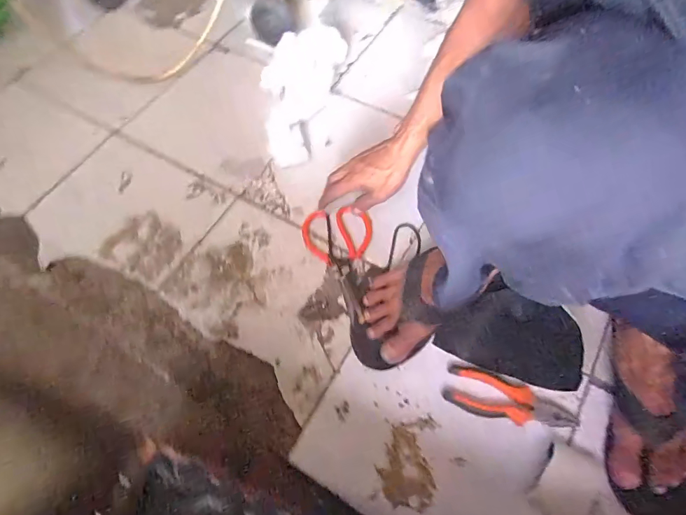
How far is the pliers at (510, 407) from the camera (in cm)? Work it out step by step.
Edges: (448, 385), (573, 427)
Real span across the line of sight: about 17.0 cm
Apparent span = sqrt((573 - 448)^2 + (427 - 385)^2) = 132 px
Focal length: about 400 px
Depth = focal length * real span / apparent span = 400 * 17.0 / 132 = 51.5 cm
